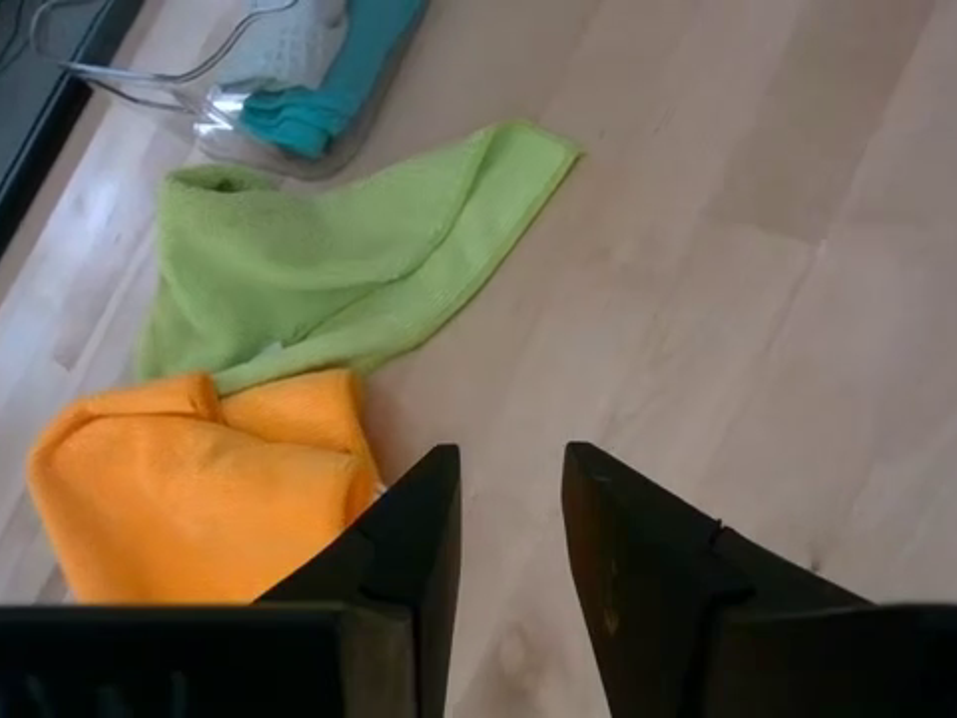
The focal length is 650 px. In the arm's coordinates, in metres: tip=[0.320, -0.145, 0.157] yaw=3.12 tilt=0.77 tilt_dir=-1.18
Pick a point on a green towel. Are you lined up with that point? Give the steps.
Green towel: at (314, 282)
Going straight down, the gripper lands at: (623, 545)
Gap right in the picture: about -0.137 m
Gap up in the picture: about 0.129 m
Picture right, in the arm's axes = (cos(yaw), sin(yaw)) = (cos(3.12), sin(3.12)) = (-1.000, 0.022)
Picture up, in the arm's axes = (-sin(yaw), cos(yaw)) = (-0.022, -1.000)
Move = gap right * picture right + gap up * picture up = -0.137 * (-1.000, 0.022) + 0.129 * (-0.022, -1.000) = (0.134, -0.132) m
Target = tip + move = (0.320, -0.145) + (0.134, -0.132) = (0.454, -0.277) m
Distance to move = sqrt(0.134^2 + (-0.132)^2) = 0.188 m
Lined up (within 0.02 m)? 0.188 >= 0.02, so no
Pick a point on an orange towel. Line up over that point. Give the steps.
Orange towel: at (194, 487)
Going straight down, the gripper lands at: (623, 545)
Gap right in the picture: about -0.182 m
Gap up in the picture: about 0.027 m
Picture right, in the arm's axes = (cos(yaw), sin(yaw)) = (cos(3.12), sin(3.12)) = (-1.000, 0.022)
Picture up, in the arm's axes = (-sin(yaw), cos(yaw)) = (-0.022, -1.000)
Move = gap right * picture right + gap up * picture up = -0.182 * (-1.000, 0.022) + 0.027 * (-0.022, -1.000) = (0.181, -0.031) m
Target = tip + move = (0.320, -0.145) + (0.181, -0.031) = (0.501, -0.176) m
Distance to move = sqrt(0.181^2 + (-0.031)^2) = 0.184 m
Lined up to begin with (within 0.02 m)? 0.184 >= 0.02, so no
